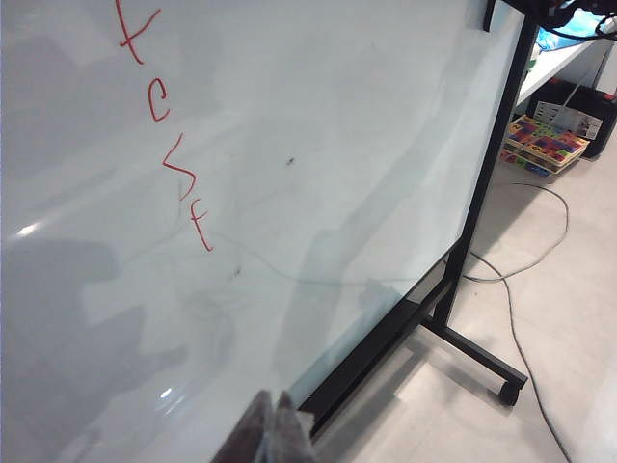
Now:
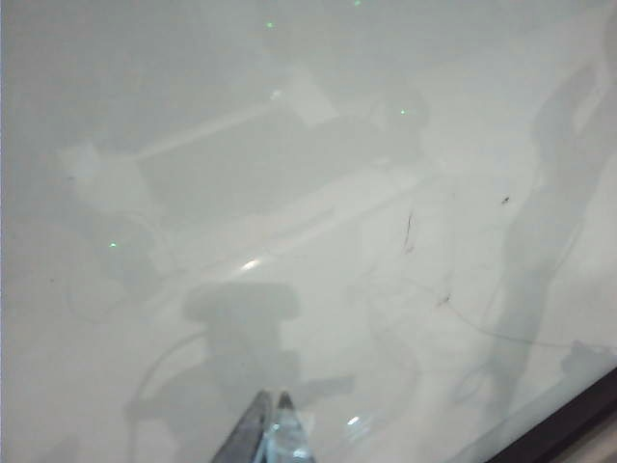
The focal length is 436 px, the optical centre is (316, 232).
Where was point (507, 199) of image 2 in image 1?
[292, 160]
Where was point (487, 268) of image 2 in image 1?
[278, 234]
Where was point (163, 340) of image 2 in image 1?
out of view
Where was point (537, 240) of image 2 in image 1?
[325, 200]
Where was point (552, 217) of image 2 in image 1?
[337, 176]
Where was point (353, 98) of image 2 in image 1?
[68, 30]
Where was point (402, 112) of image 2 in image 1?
[149, 54]
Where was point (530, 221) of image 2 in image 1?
[317, 182]
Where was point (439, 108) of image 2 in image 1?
[200, 53]
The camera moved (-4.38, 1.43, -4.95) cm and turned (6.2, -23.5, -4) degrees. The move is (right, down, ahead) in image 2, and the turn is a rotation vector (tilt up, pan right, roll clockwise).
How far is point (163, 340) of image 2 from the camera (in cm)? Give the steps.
Match in image 1: out of view, so can't triangulate
Estimated depth ≈ 32.0 cm
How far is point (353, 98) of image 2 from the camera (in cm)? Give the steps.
Match in image 1: (68, 30)
Lens distortion: small
Corrected for the turn = (68, 30) rotated by (-6.2, 23.5, 4) degrees = (285, 97)
Parallax in x = 285 - 353 = -68 px
Pixels from centre = 285 - 316 = -31 px
Depth = (focal length * move right - pixels from centre * move ahead) / parallax = (436 * (-4.38) - (-31) * (-4.95)) / (-68) = (-1909.68 - 153.45) / (-68) = -2063.13 / (-68) = 30.3 cm
